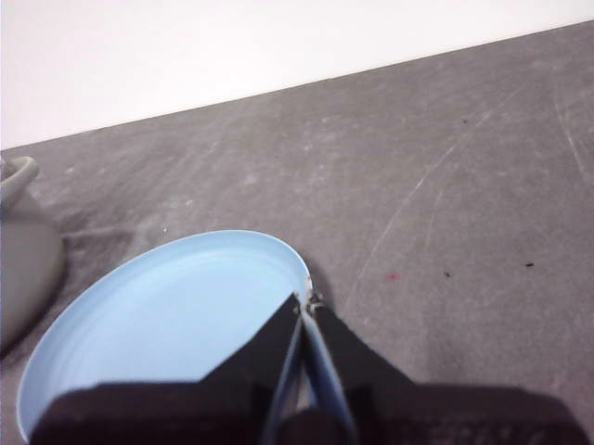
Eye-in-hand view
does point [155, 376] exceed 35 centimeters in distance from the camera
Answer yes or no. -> no
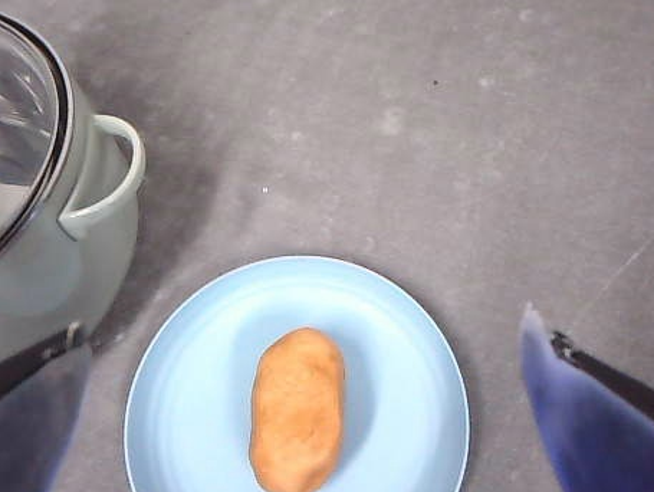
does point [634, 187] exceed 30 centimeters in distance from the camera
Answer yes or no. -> yes
